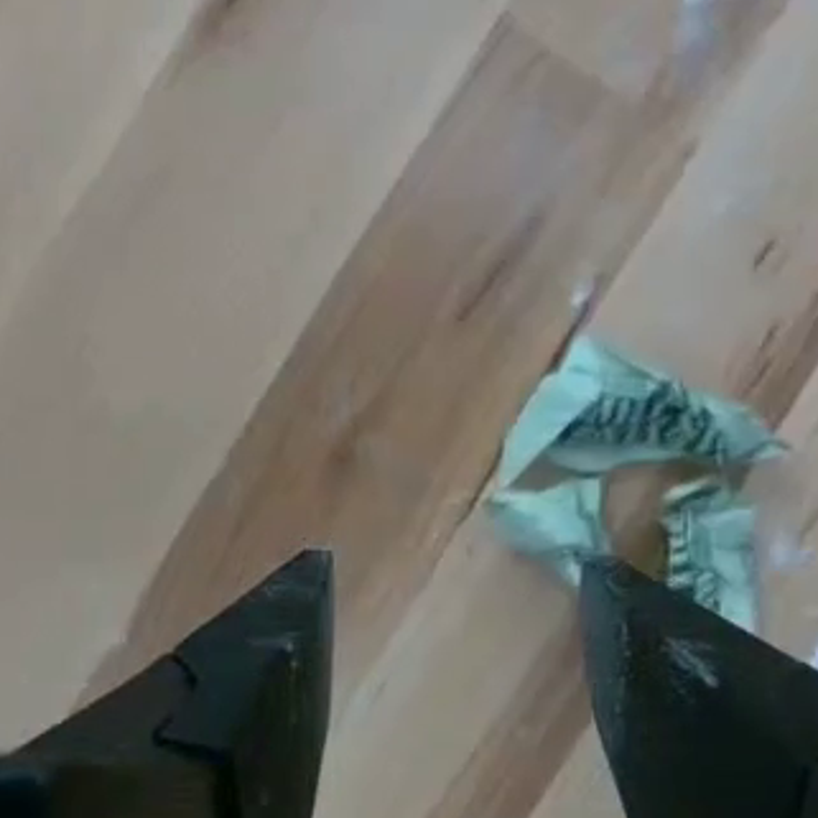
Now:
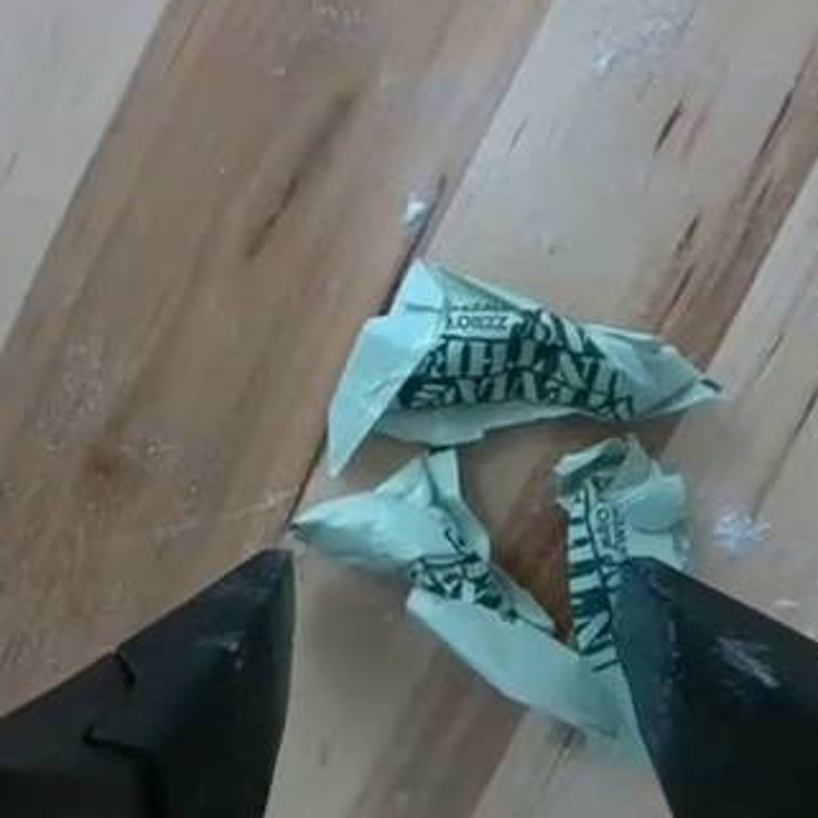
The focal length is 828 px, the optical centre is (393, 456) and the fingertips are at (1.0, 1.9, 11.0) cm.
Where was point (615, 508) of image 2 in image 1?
[704, 528]
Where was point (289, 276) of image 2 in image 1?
[487, 337]
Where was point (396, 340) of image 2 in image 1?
[564, 392]
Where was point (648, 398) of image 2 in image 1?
[736, 451]
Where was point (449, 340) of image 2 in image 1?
[604, 396]
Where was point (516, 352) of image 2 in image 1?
[649, 410]
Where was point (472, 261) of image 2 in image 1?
[620, 339]
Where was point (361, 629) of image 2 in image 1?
[512, 596]
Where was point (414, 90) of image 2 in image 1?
[585, 216]
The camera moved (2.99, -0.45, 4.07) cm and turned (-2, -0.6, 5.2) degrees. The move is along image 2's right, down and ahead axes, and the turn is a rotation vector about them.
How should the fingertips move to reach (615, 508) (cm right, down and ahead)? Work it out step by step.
Match in image 1: (704, 528)
Lens distortion: small
With the camera's turn undone = (704, 528) rotated by (2, 0.6, -5.2) degrees = (717, 470)
Parallax in x = 717 - 615 = 102 px
Pixels from centre = 717 - 393 = 324 px
Depth = (focal length * move right - pixels from centre * move ahead) / parallax = (828 * 2.99 - 324 * 4.07) / 102 = (2475.72 - 1318.68) / 102 = 1157.04 / 102 = 11.3 cm
Right of the camera = (x - centre x) * depth / focal length = (615 - 393) * 11.3 / 828 = 3.0 cm
Down from the camera = (y - centre y) * depth / focal length = (508 - 456) * 11.3 / 828 = 0.7 cm
Offset = (right, down, depth) - fingertips = (3.0, 0.7, 11.3) - (1.0, 1.9, 11.0) = (2.0, -1.2, 0.3) cm
Between the fingers? maybe
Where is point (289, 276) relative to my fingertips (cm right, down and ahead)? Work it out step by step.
Match in image 1: (487, 337)
Lens distortion: small
With the camera's turn undone = (487, 337) rotated by (2, 0.6, -5.2) degrees = (484, 299)
Parallax in x = 484 - 289 = 195 px
Pixels from centre = 484 - 393 = 91 px
Depth = (focal length * move right - pixels from centre * move ahead) / parallax = (828 * 2.99 - 91 * 4.07) / 195 = (2475.72 - 370.37) / 195 = 2105.35 / 195 = 10.8 cm
Right of the camera = (x - centre x) * depth / focal length = (289 - 393) * 10.8 / 828 = -1.4 cm
Down from the camera = (y - centre y) * depth / focal length = (276 - 456) * 10.8 / 828 = -2.3 cm
Offset = (right, down, depth) - fingertips = (-1.4, -2.3, 10.8) - (1.0, 1.9, 11.0) = (-2.4, -4.2, -0.2) cm
Between the fingers? no
